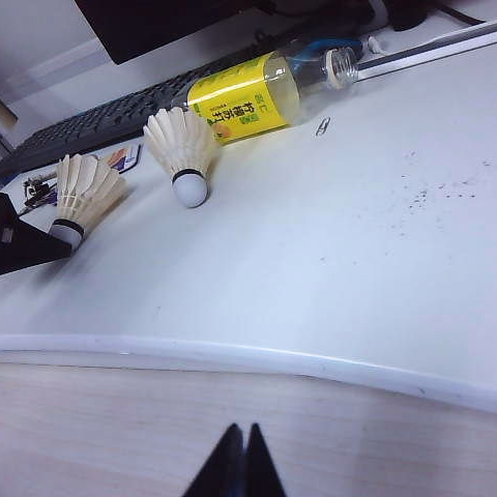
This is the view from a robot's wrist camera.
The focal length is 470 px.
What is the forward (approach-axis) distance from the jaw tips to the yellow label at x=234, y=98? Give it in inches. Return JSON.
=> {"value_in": 14.3}
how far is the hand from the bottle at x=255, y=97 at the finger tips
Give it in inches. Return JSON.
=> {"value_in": 14.0}
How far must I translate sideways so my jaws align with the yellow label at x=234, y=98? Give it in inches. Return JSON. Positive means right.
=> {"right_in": -1.9}
